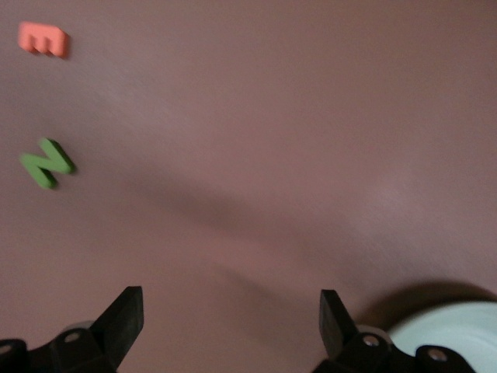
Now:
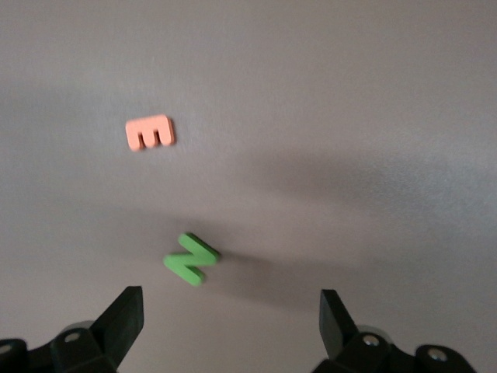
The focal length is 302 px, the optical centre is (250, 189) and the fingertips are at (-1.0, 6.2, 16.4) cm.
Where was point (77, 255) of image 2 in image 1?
out of view
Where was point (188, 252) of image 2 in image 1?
[45, 156]
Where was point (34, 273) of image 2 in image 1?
out of view
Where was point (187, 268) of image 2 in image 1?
[40, 169]
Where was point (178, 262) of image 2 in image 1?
[32, 161]
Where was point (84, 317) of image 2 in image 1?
out of view
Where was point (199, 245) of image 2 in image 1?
[58, 152]
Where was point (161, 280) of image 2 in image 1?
[9, 173]
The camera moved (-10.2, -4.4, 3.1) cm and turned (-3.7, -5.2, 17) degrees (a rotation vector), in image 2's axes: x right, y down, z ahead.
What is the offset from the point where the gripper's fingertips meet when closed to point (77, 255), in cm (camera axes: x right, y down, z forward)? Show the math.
In image 1: out of view, so can't triangulate
Depth ≈ 23.4 cm
Right of the camera ≈ -13.6 cm
Down from the camera ≈ 5.1 cm
Offset = (right, down, depth) - fingertips = (-13.6, 5.1, 23.4) - (-1.0, 6.2, 16.4) = (-12.6, -1.1, 7.0) cm
Between the fingers? no
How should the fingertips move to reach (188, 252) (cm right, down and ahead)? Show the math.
In image 1: (45, 156)
Lens distortion: small
Corrected for the turn = (45, 156) rotated by (3.7, 5.2, -17) degrees = (79, 193)
Parallax in x = 79 - 188 = -109 px
Pixels from centre = 79 - 250 = -171 px
Depth = (focal length × move right - pixels from centre × move ahead) / parallax = (302 × (-10.2) - (-171) × 3.1) / (-109) = (-3080.4 - (-530.1)) / (-109) = -2550.3 / (-109) = 23.4 cm
Right of the camera = (x - centre x) × depth / focal length = (188 - 250) × 23.4 / 302 = -4.8 cm
Down from the camera = (y - centre y) × depth / focal length = (252 - 189) × 23.4 / 302 = 4.9 cm
Offset = (right, down, depth) - fingertips = (-4.8, 4.9, 23.4) - (-1.0, 6.2, 16.4) = (-3.8, -1.3, 7.0) cm
Between the fingers? no
